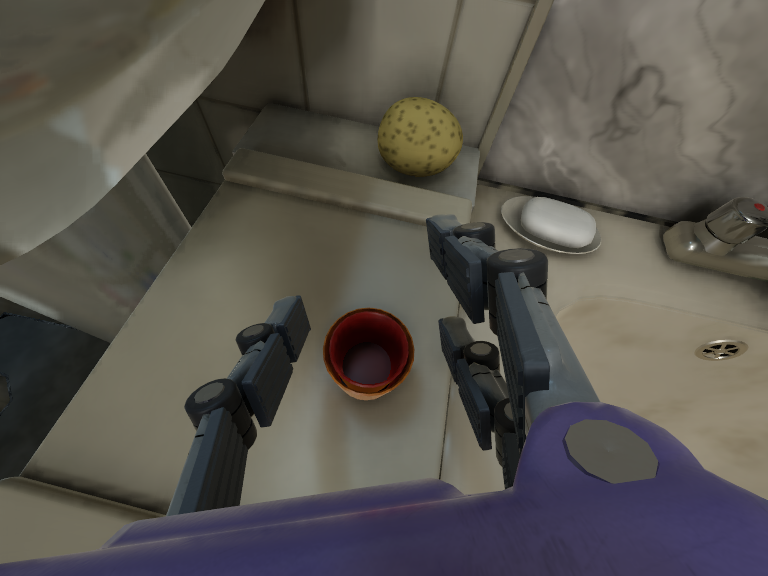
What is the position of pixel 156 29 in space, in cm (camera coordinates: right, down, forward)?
(-7.3, -8.3, 10.3)

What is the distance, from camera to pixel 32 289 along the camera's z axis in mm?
279

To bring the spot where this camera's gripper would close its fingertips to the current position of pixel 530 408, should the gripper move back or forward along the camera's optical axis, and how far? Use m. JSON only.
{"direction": "back", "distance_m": 0.099}

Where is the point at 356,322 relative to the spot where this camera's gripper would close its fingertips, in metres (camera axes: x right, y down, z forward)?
(-0.011, 0.008, 0.061)

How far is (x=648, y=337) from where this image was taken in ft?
1.31

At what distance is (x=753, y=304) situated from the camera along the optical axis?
35.9 cm

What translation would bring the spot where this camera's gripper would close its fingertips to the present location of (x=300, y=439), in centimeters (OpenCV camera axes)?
(-4.7, 8.3, 5.9)

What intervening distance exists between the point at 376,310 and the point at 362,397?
2.15 inches

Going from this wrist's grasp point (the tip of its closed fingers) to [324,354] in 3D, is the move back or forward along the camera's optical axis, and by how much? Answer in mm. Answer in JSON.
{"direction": "forward", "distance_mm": 43}

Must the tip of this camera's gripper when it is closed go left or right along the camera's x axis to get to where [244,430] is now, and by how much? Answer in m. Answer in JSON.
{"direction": "left", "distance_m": 0.037}

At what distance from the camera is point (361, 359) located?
0.23 m

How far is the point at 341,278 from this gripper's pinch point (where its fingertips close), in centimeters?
12.6

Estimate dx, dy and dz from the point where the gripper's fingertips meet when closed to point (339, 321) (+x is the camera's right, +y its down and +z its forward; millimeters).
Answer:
(-21, 7, 55)

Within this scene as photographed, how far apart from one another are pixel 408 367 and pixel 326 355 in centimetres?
4.9

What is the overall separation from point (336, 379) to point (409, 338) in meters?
0.05

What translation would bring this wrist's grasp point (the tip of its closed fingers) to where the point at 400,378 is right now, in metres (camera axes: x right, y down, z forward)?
(0.017, 0.040, 0.043)

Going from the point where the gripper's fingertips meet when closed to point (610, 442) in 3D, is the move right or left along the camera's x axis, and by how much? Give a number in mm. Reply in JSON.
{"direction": "right", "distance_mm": 30}

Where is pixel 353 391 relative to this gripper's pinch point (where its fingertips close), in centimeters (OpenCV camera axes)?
(-1.1, 4.5, 3.4)

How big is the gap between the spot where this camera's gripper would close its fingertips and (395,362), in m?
0.08

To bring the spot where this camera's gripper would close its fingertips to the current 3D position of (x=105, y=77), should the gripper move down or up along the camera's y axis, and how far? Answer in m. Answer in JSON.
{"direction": "up", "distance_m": 0.080}
